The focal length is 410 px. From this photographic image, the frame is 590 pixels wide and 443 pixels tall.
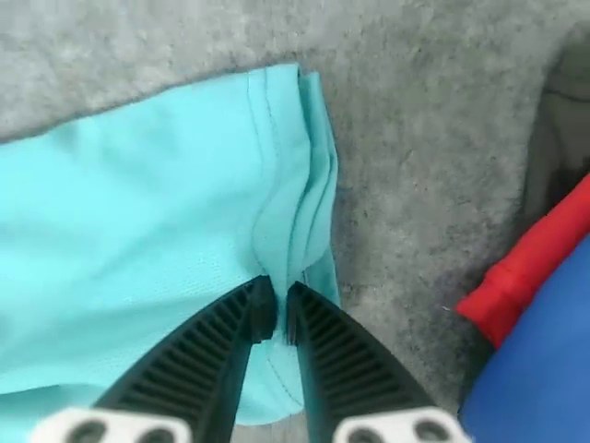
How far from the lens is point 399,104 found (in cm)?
16.4

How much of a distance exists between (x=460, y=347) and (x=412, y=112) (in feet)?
0.340

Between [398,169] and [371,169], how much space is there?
1.1 centimetres

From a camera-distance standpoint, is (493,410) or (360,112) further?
(360,112)

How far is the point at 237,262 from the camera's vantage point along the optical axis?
0.151 metres

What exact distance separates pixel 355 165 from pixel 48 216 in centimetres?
11.7

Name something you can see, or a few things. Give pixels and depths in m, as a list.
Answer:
- blue shirt (544, 370): 0.133 m
- teal shirt (139, 185): 0.151 m
- red shirt (530, 259): 0.153 m

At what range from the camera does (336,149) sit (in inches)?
6.59

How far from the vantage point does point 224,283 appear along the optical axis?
0.151 m

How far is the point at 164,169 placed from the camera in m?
0.151

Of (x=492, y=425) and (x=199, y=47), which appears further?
(x=199, y=47)

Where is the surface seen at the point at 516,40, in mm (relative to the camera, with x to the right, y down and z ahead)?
(81, -69, 159)

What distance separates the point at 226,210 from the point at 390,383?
0.088 metres

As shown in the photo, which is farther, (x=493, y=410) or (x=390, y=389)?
(x=493, y=410)

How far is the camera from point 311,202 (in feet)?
0.478

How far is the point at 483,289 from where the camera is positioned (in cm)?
16.1

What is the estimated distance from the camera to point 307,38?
159mm

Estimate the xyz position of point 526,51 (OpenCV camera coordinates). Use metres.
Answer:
(0.086, -0.066, 0.160)
